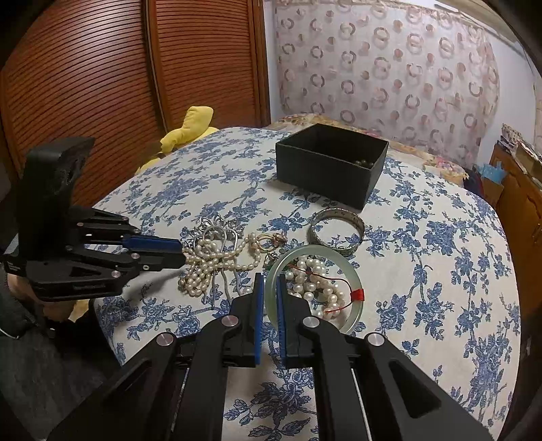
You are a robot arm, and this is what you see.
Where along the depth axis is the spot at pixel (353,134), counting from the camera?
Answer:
approximately 29.5 cm
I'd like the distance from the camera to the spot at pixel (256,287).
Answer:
approximately 10.5 cm
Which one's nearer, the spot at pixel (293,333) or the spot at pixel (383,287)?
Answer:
the spot at pixel (293,333)
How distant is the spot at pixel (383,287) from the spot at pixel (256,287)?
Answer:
approximately 12.5 cm
